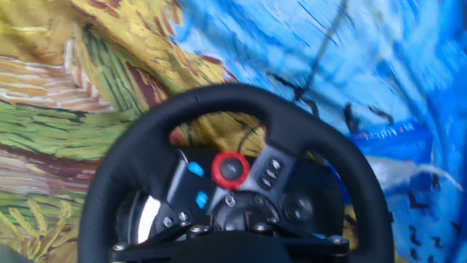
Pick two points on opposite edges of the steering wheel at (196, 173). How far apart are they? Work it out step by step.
Real span: about 24.9 cm
Edges: (96, 173), (373, 173)
Apparent span = 373 - 96 = 277 px
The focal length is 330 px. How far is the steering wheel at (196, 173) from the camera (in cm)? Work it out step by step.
Depth = focal length * real span / apparent span = 330 * 24.9 / 277 = 29.7 cm
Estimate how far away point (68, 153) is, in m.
0.42
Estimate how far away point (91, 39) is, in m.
0.36
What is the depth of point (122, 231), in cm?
27.6
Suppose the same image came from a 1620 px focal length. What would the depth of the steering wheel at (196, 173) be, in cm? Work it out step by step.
Depth = focal length * real span / apparent span = 1620 * 24.9 / 277 = 145.6 cm
